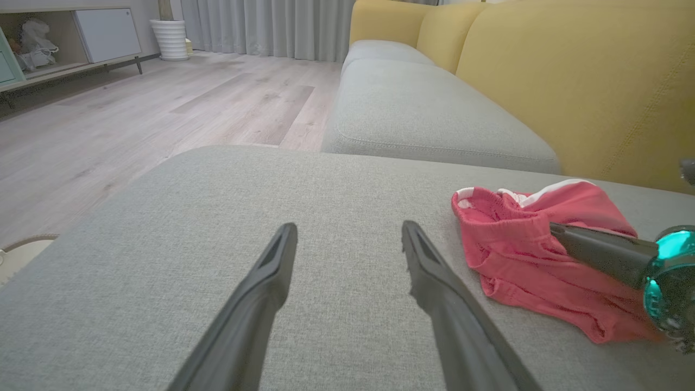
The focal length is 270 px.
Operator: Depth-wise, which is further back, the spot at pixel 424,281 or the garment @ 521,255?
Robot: The garment @ 521,255.
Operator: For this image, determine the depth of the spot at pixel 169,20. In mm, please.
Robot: 2641 mm.
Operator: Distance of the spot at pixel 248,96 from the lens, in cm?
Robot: 188.1 cm.
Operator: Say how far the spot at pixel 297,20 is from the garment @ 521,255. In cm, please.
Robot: 383.0 cm.
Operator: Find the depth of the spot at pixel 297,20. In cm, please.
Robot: 316.4 cm.
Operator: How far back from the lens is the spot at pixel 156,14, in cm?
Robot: 262.2 cm.
